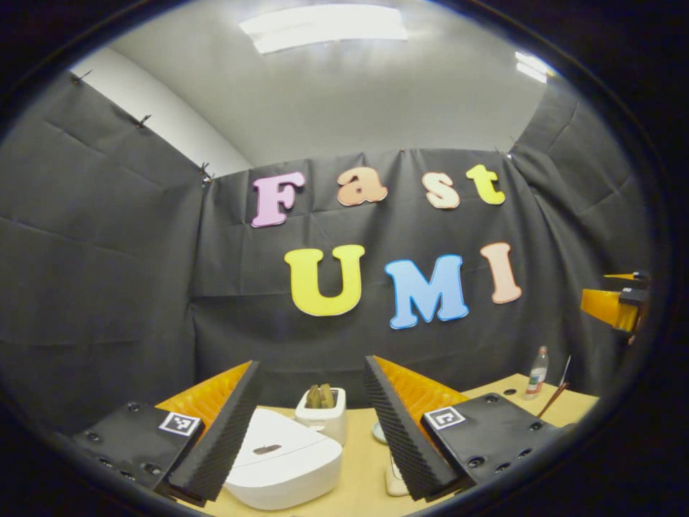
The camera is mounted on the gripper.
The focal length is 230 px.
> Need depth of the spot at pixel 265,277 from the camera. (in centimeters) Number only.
102.0
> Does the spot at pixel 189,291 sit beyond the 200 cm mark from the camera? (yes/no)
no
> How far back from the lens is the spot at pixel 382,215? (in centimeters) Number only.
107.6
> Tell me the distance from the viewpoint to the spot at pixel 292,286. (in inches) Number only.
38.7
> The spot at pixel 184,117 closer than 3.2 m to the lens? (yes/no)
yes
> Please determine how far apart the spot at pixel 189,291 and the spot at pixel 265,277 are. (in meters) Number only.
0.459
